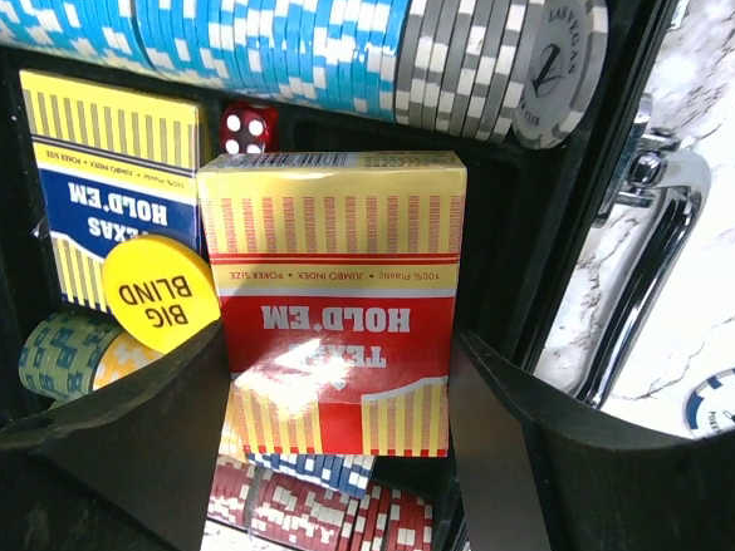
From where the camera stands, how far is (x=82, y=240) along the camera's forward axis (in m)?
0.185

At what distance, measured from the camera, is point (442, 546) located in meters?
0.195

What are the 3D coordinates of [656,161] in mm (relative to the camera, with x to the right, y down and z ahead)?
(73, -29, 123)

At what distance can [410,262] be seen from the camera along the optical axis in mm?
125

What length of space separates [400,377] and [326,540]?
102mm

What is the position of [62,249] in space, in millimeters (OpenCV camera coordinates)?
(-120, -10, 190)

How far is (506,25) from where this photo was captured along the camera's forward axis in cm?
10.4

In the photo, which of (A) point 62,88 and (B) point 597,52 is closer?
(B) point 597,52

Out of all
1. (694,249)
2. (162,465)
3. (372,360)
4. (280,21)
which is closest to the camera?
(162,465)

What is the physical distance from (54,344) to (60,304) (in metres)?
0.018

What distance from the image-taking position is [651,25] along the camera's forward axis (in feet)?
0.347

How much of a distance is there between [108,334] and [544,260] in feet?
0.559

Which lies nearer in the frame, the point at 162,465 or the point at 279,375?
the point at 162,465

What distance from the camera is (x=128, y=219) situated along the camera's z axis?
175mm

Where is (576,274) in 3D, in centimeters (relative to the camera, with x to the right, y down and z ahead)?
(7.3, 0.0, 17.2)

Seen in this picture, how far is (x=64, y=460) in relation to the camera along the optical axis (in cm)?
6.2

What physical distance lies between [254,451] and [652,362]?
0.145 m

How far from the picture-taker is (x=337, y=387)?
14.3 centimetres

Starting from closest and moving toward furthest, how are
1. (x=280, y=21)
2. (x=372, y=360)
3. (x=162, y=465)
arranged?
(x=162, y=465)
(x=280, y=21)
(x=372, y=360)

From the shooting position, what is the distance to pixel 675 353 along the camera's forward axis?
0.579 feet

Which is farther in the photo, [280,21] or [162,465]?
[280,21]

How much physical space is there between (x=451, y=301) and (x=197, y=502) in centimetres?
7.8

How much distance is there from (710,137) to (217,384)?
15.6 centimetres
